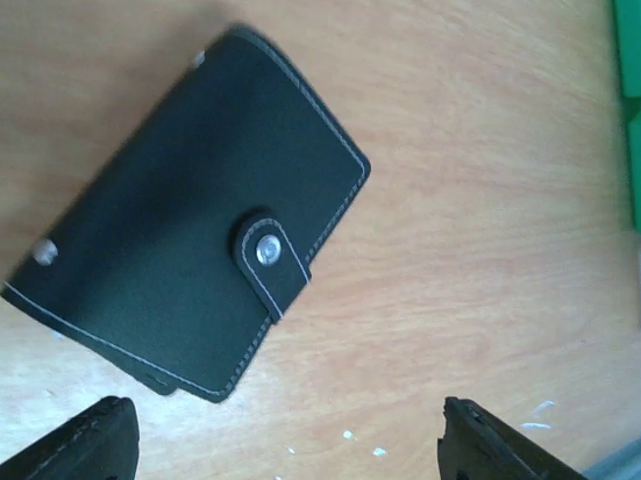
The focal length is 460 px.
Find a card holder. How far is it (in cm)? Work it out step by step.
Position in the image: (184, 252)
Endpoints: (103, 354), (318, 96)
Size in pixels = sqrt((318 - 103)^2 + (354 - 96)^2) = 336 px
Real size ≈ 10.6 cm
Depth = focal length * real size / size in pixels = 460 * 10.6 / 336 = 14.5 cm
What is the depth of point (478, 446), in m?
0.074
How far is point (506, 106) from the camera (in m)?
0.249
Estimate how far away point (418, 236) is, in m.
0.227
